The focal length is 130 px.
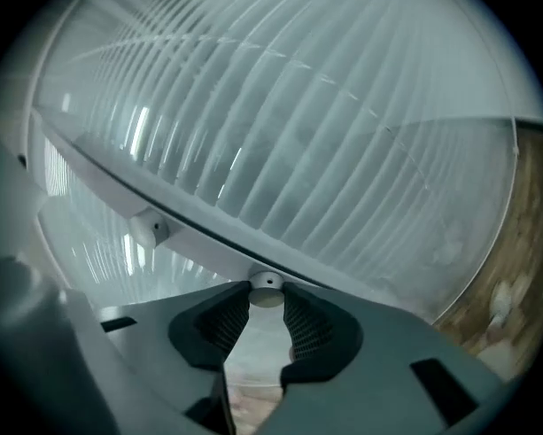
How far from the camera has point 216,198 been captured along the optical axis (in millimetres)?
99

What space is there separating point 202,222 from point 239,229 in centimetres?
3.1

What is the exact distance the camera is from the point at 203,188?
9.7 centimetres

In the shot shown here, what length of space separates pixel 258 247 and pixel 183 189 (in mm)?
79

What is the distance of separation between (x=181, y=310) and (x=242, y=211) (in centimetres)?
7.5

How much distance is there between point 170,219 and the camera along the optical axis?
9.7cm

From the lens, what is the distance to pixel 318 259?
11.5cm

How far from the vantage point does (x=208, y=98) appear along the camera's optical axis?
7.1 centimetres

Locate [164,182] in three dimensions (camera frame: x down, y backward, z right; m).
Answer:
(-0.031, -0.096, -0.094)

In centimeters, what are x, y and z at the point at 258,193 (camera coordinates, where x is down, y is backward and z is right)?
(-1.8, -9.7, -1.0)

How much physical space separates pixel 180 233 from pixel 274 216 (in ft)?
0.26

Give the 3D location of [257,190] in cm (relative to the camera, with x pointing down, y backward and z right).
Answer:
(-2.0, -9.6, -1.0)

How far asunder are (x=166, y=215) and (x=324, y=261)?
147 millimetres

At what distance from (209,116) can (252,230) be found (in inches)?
3.58

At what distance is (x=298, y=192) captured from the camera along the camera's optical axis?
0.293ft

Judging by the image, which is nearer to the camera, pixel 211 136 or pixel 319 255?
pixel 211 136

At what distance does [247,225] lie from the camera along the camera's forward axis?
106mm

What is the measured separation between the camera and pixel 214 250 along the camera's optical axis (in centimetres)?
10.2

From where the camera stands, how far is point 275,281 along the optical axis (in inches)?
4.03
